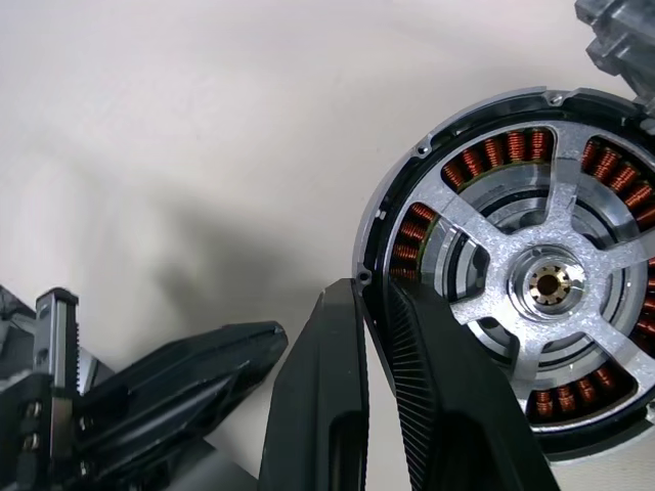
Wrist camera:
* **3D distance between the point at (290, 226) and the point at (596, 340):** 122 millimetres.
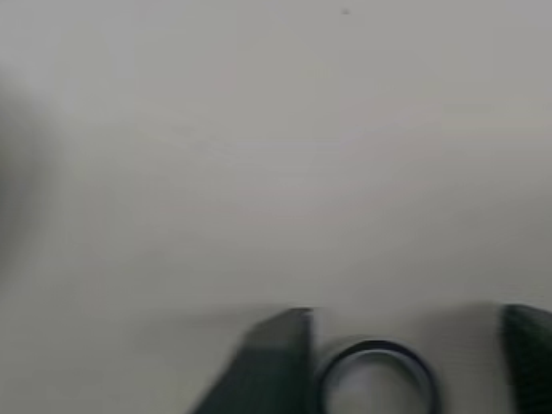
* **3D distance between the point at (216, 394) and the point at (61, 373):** 45 millimetres.
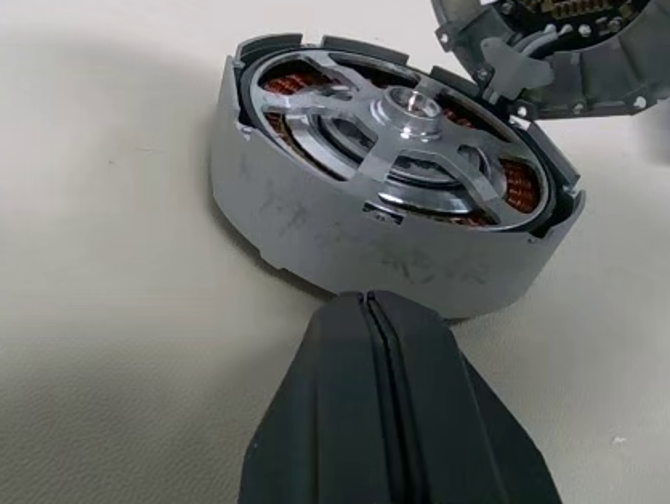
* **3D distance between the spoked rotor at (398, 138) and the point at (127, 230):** 65 millimetres.
